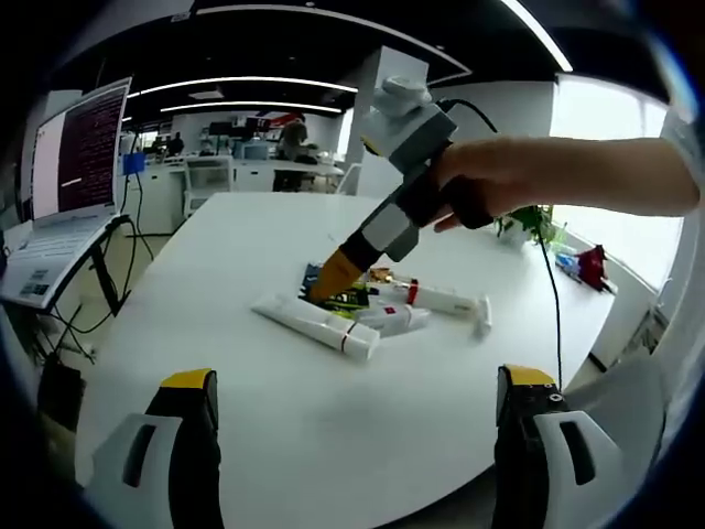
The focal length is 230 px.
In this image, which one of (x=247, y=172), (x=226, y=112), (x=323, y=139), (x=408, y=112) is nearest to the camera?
(x=408, y=112)

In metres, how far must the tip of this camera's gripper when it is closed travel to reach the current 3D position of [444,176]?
0.133

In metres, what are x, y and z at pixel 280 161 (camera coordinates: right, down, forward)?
(-1.072, -1.420, 2.885)

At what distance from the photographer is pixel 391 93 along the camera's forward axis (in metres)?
0.139

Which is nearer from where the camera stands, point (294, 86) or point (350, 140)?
point (350, 140)

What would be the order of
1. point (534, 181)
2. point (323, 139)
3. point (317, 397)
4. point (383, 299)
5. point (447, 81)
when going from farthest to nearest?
point (323, 139) > point (447, 81) > point (383, 299) > point (317, 397) > point (534, 181)

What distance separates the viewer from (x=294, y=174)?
3.532 meters

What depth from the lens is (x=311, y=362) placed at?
0.258 meters

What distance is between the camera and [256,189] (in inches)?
83.59

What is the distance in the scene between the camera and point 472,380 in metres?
0.257

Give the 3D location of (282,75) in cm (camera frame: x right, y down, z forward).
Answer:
(-158.3, -396.6, 352.1)

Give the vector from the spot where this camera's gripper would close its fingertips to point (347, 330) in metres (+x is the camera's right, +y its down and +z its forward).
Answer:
(-0.010, 0.031, 0.156)

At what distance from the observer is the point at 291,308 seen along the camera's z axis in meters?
0.317

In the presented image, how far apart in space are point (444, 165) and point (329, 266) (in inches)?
4.34

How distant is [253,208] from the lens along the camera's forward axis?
0.763 meters

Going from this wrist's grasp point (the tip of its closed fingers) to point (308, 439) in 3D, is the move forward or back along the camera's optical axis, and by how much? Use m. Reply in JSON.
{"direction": "forward", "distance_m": 0.046}

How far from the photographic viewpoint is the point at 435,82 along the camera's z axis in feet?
9.516

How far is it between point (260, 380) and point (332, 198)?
941 mm

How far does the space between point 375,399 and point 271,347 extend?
140 millimetres

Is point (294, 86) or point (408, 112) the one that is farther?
point (294, 86)

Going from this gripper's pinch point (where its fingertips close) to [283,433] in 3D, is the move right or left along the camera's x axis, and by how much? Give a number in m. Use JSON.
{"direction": "left", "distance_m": 0.067}

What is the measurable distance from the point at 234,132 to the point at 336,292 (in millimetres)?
5760

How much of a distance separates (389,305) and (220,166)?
5.873 ft

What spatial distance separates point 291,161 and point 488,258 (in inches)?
124.27

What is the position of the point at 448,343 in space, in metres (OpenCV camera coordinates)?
(0.139, 0.120, 0.322)

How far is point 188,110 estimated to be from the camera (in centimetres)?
384.8

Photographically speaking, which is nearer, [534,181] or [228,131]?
[534,181]
